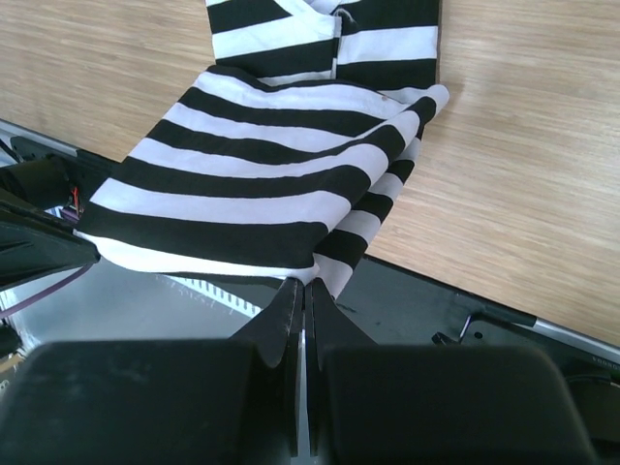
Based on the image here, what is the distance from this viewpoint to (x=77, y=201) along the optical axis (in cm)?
48.5

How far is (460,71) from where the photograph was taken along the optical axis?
24.2 centimetres

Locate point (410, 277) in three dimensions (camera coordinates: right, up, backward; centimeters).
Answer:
(8.3, -3.8, -31.7)

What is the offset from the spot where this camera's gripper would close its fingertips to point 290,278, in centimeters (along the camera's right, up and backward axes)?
(-0.5, 0.2, 1.9)

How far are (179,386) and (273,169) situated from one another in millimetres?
202

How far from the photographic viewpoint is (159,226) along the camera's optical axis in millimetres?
217

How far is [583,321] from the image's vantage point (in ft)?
0.876

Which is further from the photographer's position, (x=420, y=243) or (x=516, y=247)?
(x=420, y=243)

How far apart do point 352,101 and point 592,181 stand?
159mm

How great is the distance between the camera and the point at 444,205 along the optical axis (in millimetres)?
282

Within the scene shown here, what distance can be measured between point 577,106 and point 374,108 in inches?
4.68

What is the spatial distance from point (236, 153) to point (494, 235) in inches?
7.52

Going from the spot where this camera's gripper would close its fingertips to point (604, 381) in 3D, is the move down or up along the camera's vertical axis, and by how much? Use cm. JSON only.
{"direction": "down", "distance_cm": 8.2}

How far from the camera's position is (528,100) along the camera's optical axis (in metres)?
0.231

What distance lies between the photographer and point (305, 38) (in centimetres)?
26.4

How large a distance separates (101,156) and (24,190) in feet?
0.296

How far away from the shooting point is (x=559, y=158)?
235 mm

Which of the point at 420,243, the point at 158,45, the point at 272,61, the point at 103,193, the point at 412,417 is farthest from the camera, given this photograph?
the point at 158,45

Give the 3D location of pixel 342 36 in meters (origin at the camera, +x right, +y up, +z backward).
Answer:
(0.021, 0.133, -0.255)

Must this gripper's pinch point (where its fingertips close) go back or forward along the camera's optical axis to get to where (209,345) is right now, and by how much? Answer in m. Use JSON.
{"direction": "back", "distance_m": 0.115}

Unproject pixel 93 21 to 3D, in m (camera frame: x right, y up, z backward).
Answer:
(-0.216, 0.208, -0.372)

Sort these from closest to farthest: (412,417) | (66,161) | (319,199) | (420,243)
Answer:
1. (412,417)
2. (319,199)
3. (420,243)
4. (66,161)

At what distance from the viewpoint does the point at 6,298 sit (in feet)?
2.252

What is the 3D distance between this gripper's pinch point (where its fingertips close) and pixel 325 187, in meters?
0.053

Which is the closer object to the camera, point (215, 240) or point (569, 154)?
point (215, 240)

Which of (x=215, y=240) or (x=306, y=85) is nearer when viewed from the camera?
(x=215, y=240)
